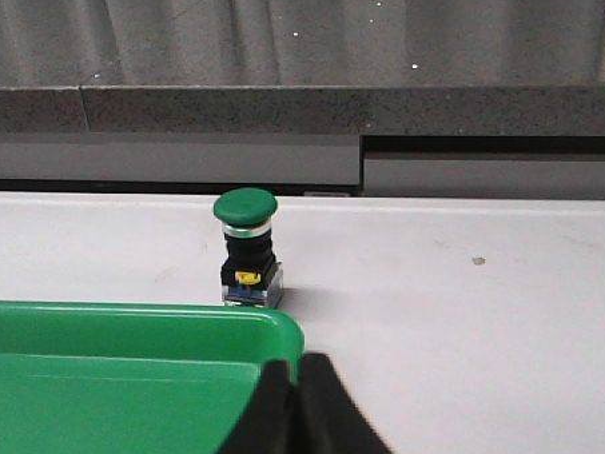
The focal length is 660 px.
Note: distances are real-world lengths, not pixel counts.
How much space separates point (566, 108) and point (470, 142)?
75 mm

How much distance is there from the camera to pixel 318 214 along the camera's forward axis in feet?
1.733

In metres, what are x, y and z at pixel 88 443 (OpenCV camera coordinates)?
(-0.107, 0.109, 0.330)

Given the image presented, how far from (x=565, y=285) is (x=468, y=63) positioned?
20.2 cm

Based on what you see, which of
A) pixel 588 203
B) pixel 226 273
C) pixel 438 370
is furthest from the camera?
pixel 588 203

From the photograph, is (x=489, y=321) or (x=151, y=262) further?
(x=151, y=262)

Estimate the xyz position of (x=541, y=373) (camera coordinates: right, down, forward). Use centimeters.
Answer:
(13.0, 8.0, 36.3)

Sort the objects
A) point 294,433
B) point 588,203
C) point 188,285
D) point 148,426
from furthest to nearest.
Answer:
1. point 588,203
2. point 188,285
3. point 148,426
4. point 294,433

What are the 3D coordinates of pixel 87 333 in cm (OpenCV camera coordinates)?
(-12.6, 6.2, 38.4)

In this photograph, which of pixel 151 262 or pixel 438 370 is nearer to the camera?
pixel 438 370

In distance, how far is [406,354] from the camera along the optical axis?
379 millimetres

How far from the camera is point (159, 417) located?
344 millimetres

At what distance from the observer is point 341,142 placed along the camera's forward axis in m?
0.539

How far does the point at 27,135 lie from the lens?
55.9 centimetres

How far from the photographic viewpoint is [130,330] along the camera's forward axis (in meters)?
0.382

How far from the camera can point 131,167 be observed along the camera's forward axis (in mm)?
574

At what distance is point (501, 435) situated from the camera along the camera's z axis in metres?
0.326

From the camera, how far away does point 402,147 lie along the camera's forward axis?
0.536m

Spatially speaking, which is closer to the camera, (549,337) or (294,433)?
(294,433)

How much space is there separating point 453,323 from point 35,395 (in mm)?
244

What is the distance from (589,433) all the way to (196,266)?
0.886ft

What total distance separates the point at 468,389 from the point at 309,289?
0.421 ft

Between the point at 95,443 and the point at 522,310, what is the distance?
259mm
